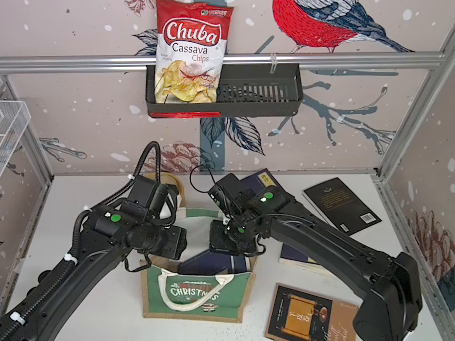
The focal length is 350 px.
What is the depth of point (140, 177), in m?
0.619
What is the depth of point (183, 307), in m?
0.810
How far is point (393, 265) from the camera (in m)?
0.506
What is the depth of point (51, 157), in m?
1.222
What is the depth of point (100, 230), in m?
0.543
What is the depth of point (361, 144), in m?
1.196
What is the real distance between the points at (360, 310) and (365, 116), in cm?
79.5
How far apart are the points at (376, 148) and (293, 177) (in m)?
0.304
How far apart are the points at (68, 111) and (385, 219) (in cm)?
104.3
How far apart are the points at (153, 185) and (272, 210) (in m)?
0.205
